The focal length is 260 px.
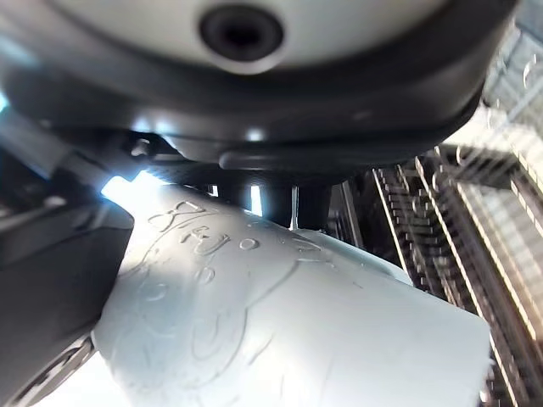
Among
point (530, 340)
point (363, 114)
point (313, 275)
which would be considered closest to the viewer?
point (363, 114)

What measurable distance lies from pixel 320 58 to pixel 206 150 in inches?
1.28

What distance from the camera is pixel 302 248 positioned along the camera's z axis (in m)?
0.08

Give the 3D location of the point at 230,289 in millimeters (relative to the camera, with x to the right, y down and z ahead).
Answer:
(-11, 21, 72)

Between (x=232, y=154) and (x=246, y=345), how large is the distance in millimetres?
46

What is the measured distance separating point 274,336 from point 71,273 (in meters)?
0.05

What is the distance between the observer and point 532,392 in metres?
0.29

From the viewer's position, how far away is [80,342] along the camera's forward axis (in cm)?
7.3

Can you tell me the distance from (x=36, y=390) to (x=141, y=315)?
29 mm

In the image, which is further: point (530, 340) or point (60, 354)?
point (530, 340)

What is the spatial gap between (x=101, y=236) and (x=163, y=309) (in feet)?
0.09

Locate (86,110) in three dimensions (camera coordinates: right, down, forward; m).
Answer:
(-0.036, -0.020, 0.050)

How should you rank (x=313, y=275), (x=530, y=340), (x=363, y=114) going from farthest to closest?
1. (x=530, y=340)
2. (x=313, y=275)
3. (x=363, y=114)

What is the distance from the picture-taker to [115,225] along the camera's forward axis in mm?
67

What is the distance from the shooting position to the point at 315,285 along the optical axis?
0.07 m

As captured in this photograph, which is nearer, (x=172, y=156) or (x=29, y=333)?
(x=29, y=333)

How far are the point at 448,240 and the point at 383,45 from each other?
0.48 m

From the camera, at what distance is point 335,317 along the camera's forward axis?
0.06 metres

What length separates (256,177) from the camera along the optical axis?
10.0cm

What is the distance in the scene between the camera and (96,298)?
0.07m

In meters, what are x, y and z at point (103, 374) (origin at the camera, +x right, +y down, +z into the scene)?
(-0.066, 0.063, 0.100)

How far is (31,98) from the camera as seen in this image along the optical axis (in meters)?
0.05
